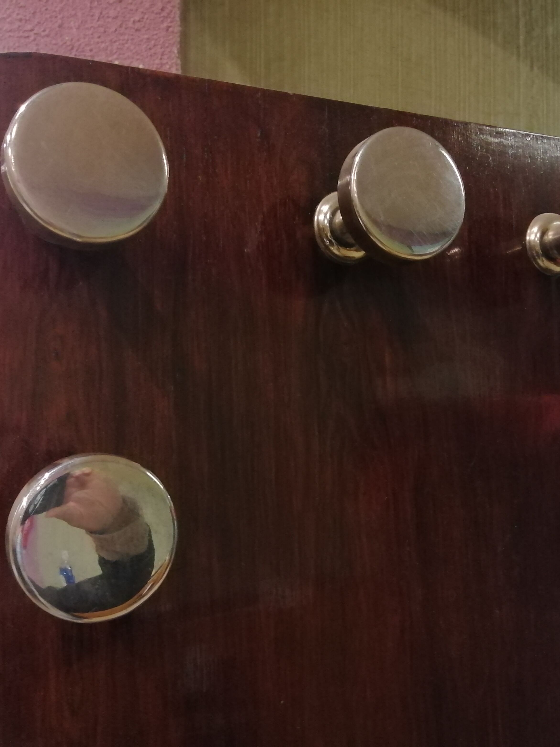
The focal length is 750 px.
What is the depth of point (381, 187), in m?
0.342
